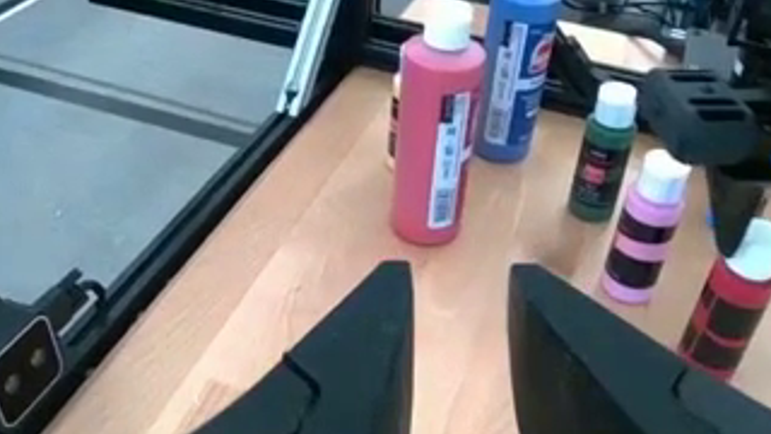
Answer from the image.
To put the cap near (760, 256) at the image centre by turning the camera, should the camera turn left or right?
right
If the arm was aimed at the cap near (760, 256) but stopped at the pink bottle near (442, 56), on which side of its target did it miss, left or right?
left
